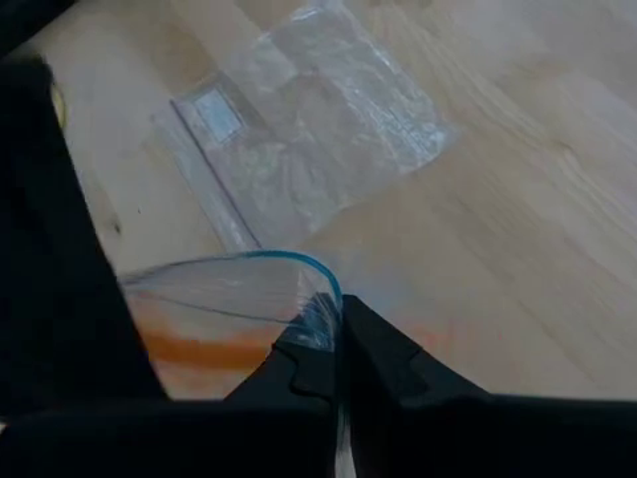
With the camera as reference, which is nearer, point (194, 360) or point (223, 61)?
point (194, 360)

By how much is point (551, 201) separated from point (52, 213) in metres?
0.258

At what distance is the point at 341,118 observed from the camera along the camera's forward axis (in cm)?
30.1

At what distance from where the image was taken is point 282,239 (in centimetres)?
28.1

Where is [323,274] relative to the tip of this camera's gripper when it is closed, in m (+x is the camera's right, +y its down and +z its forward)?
(0.000, 0.003, 0.158)

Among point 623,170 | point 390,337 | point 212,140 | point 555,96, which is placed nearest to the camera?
point 390,337

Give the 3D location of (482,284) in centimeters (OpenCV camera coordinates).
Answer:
(9.3, 2.6, 25.1)

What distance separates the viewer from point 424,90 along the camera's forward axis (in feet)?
0.972

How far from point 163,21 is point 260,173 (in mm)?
185

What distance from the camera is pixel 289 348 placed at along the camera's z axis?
0.238 ft

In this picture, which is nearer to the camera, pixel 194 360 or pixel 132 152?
pixel 194 360

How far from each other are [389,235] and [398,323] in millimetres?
54

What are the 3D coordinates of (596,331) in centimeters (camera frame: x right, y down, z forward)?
(14.5, 4.8, 23.3)

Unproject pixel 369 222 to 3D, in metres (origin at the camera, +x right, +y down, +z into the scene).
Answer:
(0.032, -0.010, 0.274)

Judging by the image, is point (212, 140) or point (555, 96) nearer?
point (555, 96)

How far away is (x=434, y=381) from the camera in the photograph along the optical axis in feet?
0.204

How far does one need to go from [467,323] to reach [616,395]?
0.076 m

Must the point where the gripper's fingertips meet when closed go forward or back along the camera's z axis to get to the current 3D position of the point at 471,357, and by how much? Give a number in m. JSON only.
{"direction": "forward", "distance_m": 0.130}

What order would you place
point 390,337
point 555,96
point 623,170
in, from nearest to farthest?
1. point 390,337
2. point 623,170
3. point 555,96

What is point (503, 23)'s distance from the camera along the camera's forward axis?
11.90 inches

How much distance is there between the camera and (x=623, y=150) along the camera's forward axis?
260mm

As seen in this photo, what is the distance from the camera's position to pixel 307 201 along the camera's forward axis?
286 millimetres

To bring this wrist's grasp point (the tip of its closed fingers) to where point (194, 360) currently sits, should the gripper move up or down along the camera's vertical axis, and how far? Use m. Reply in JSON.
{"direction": "down", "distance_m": 0.058}

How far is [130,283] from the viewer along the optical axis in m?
0.291

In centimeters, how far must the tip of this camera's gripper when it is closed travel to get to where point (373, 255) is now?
16.1

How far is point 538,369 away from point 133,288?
25.3 centimetres

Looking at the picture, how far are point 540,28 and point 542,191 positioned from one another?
12.0 centimetres
